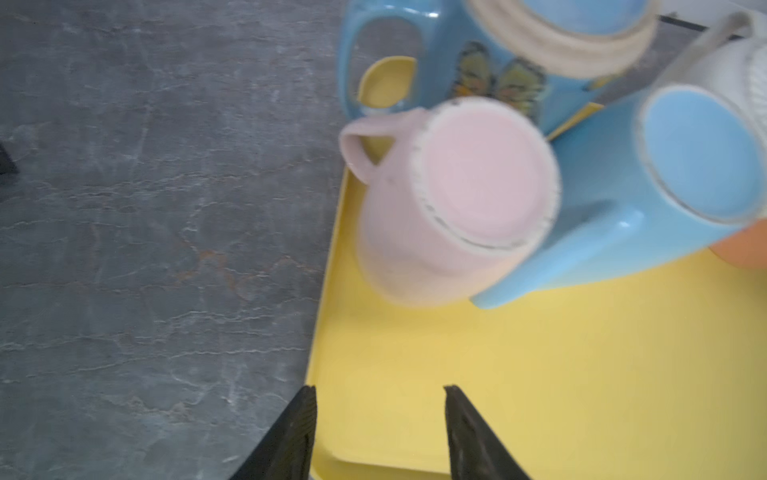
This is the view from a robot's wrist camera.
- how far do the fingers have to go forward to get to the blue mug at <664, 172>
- Approximately 35 mm
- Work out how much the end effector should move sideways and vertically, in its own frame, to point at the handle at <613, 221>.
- Right by 92 mm, up by 49 mm
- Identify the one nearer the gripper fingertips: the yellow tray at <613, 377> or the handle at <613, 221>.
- The handle
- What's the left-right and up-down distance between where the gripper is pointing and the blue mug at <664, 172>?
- Right by 104 mm, up by 66 mm
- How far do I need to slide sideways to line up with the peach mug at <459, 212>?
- Right by 26 mm
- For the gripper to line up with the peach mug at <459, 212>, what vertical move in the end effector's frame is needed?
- Up by 58 mm
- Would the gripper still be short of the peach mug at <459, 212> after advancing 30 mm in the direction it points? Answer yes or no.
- No
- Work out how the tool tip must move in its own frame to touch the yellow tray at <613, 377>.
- Right by 163 mm, down by 72 mm, forward by 64 mm
